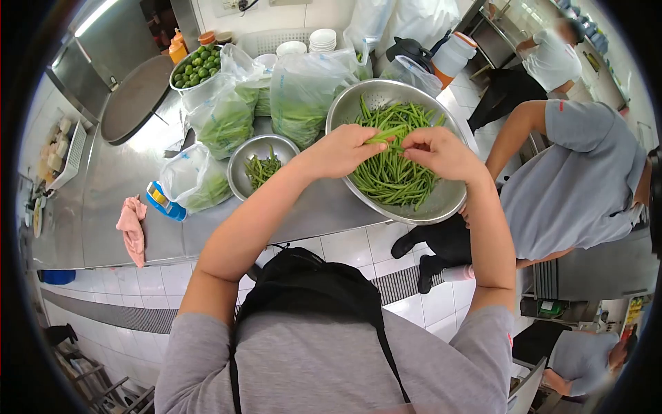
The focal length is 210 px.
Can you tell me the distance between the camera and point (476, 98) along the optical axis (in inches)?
81.67

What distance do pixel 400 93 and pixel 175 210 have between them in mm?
586

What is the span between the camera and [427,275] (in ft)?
4.45

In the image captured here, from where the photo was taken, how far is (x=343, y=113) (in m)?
0.42

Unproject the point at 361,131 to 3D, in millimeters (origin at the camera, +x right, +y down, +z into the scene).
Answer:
(24, -90, 249)

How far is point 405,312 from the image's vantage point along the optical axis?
1.35 meters

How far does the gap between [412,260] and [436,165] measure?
4.288ft

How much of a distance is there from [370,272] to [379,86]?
1.19 m

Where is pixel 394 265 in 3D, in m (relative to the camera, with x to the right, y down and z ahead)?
(0.356, 0.416, 1.372)

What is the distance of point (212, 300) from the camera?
199 mm

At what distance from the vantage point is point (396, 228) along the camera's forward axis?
1415mm

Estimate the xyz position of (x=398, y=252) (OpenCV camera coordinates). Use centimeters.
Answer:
(38.9, 32.8, 140.1)

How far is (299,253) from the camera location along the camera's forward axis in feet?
1.59

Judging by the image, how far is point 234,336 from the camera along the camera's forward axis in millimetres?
192

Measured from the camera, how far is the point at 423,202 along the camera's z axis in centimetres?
44.9

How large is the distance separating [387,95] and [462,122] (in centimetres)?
36.6

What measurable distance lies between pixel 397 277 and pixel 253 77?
4.846ft

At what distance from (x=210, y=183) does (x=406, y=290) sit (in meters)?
1.50
